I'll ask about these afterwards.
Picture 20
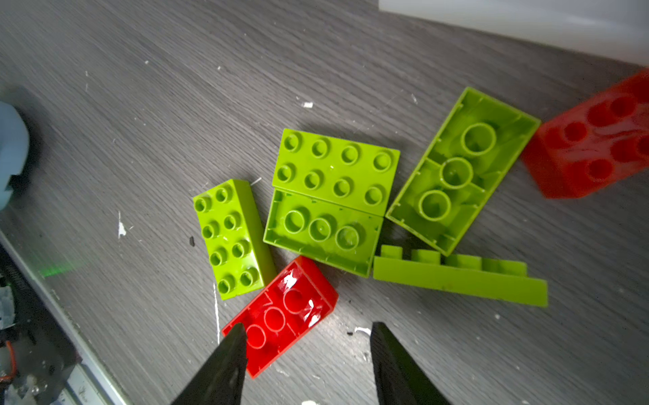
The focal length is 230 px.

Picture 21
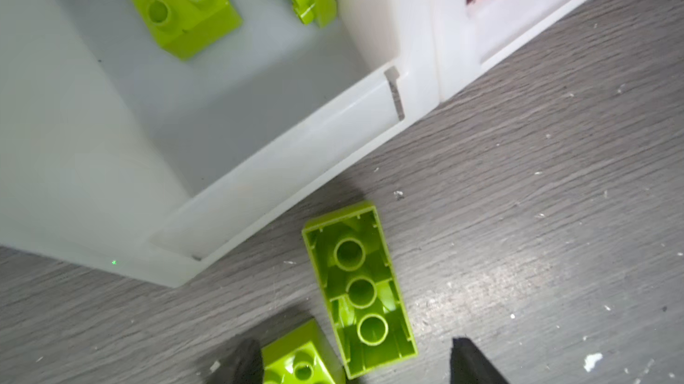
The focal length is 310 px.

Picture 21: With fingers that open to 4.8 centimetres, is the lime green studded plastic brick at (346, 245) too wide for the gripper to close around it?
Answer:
no
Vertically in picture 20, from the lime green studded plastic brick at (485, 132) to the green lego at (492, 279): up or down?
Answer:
down
